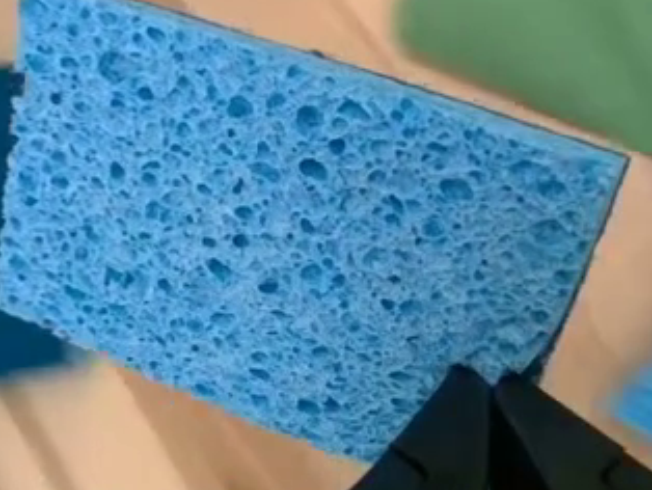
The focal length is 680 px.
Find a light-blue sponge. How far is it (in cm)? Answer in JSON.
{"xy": [302, 233], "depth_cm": 10.6}
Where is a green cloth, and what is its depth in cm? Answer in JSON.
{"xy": [634, 13], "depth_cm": 19.5}
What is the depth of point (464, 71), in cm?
20.5
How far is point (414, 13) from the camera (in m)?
0.209
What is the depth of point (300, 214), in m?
0.105
